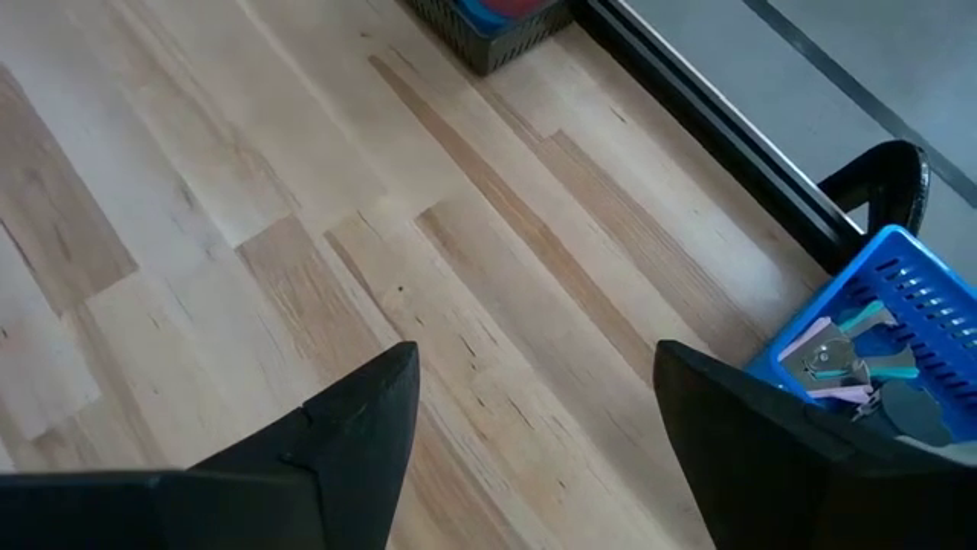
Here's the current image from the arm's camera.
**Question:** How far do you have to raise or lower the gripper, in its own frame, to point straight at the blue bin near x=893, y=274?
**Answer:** 3.7 cm down

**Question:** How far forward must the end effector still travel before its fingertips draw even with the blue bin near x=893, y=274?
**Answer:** Roughly 15.3 cm

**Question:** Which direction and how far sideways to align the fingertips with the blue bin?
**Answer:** 20.4 cm right

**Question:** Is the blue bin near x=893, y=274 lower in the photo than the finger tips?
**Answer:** No

